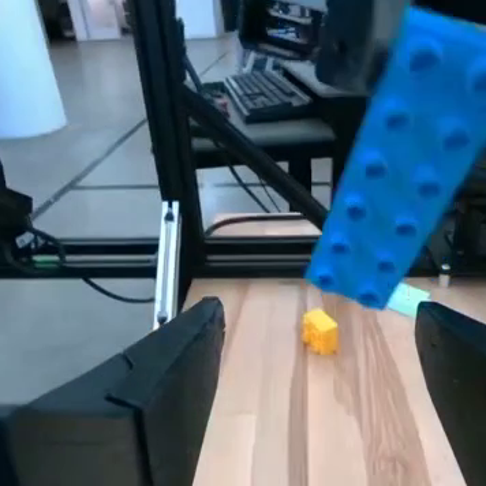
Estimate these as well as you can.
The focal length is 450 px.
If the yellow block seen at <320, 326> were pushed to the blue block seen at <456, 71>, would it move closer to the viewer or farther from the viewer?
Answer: closer
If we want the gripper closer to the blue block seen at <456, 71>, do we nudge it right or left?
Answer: right
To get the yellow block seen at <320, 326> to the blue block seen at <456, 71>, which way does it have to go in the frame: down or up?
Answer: up
